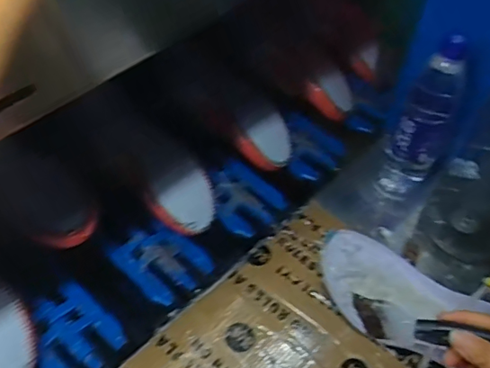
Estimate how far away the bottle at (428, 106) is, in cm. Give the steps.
Endpoints: (466, 43), (385, 196)
Physical span ≈ 22.8 cm
Span in the image = √((466 - 385)² + (196 - 43)²) = 173 px
Focal length ≈ 510 px
Distance = focal length · physical span / span in the image = 510 · 22.8 / 173 = 67.2 cm
